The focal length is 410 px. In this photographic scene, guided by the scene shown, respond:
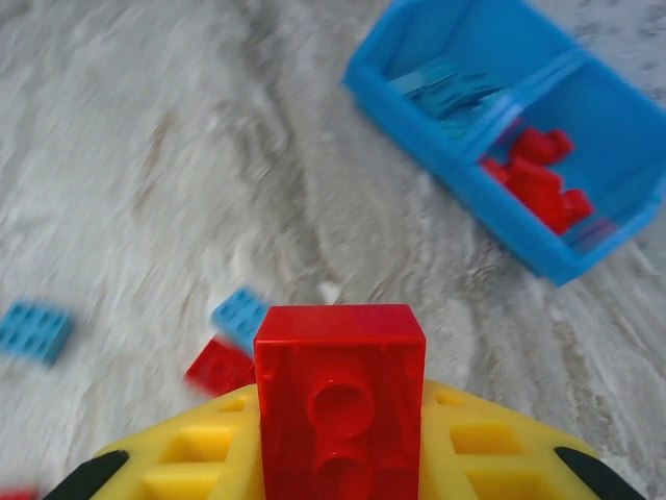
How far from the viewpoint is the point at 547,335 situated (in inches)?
15.14

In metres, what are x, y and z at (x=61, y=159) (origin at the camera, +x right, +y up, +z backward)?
(-0.218, 0.073, -0.322)

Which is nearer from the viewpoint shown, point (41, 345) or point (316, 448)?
point (316, 448)

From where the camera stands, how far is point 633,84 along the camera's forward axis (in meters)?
0.48

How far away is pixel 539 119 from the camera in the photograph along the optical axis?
52.3 cm

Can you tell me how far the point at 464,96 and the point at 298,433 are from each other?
51.1cm

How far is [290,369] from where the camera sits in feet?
0.23

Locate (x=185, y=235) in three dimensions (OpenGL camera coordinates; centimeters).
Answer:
(-11.8, 1.2, -32.3)

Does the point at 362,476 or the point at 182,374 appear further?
the point at 182,374

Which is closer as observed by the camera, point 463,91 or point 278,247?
point 278,247

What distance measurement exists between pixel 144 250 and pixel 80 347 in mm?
80

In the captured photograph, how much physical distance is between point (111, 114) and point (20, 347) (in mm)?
218

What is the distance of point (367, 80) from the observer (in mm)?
412

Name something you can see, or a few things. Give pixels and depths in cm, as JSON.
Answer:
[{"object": "red brick", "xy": [340, 396], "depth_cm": 7.1}]

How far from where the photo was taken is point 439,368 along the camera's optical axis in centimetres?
33.3

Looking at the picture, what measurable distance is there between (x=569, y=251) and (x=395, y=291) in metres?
0.16

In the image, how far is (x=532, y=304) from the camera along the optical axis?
1.305ft

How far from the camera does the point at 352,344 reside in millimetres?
69
